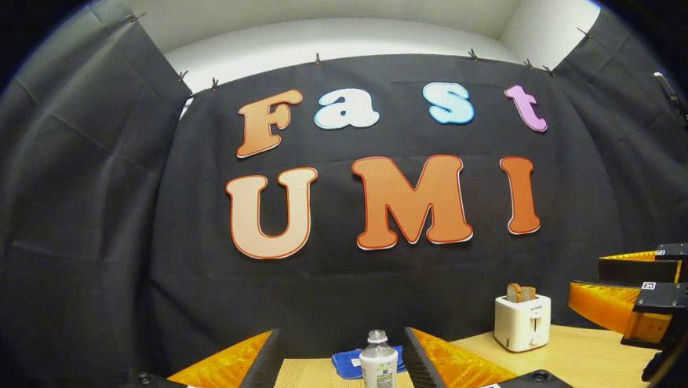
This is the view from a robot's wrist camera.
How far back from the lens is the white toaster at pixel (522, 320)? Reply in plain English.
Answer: The white toaster at pixel (522, 320) has a depth from the camera of 44.2 centimetres.
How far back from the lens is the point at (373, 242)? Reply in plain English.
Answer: The point at (373, 242) has a depth from the camera of 67.4 centimetres.
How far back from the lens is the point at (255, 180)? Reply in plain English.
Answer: The point at (255, 180) has a depth from the camera of 77.9 centimetres.
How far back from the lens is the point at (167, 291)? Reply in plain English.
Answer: The point at (167, 291) has a depth from the camera of 62.7 centimetres.
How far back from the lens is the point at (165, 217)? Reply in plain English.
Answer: The point at (165, 217) has a depth from the camera of 72.5 centimetres.
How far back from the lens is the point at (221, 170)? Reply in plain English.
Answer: The point at (221, 170) has a depth from the camera of 82.2 centimetres.
